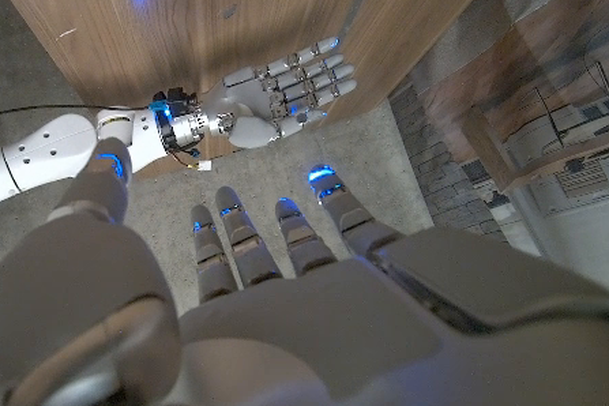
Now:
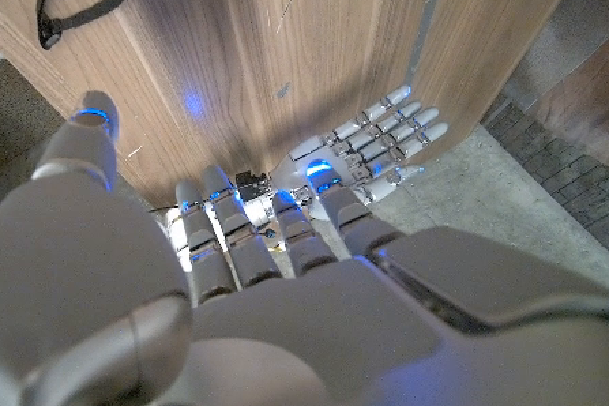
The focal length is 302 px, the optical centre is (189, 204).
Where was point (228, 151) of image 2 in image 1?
[167, 62]
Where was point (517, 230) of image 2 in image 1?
[383, 192]
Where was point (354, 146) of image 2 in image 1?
[281, 85]
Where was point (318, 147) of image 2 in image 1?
[249, 79]
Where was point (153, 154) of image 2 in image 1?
[88, 41]
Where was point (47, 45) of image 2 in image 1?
out of view
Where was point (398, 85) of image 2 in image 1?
[329, 36]
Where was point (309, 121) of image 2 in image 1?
[248, 51]
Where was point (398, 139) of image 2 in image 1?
[316, 87]
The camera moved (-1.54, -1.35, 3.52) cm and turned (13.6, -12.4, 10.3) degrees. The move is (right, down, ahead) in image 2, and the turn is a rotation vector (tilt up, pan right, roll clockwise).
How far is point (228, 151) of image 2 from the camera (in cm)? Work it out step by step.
Same point in image 1: (167, 62)
Lens distortion: small, but non-square pixels can throw off triangulation
Depth by eye ≈ 49.5 cm
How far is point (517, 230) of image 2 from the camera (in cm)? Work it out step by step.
Same point in image 1: (383, 192)
Lens distortion: small
Without the rotation = (383, 192) rotated by (-13.6, 12.4, -10.3) degrees = (494, 220)
Parallax in x = 494 - 517 = -23 px
Pixels from centre = 494 - 189 = 305 px
Depth = (focal length × move right - pixels from centre × move ahead) / parallax = (302 × (-1.54) - 305 × 3.52) / (-23) = (-465.08 - 1073.6) / (-23) = -1538.68 / (-23) = 66.9 cm
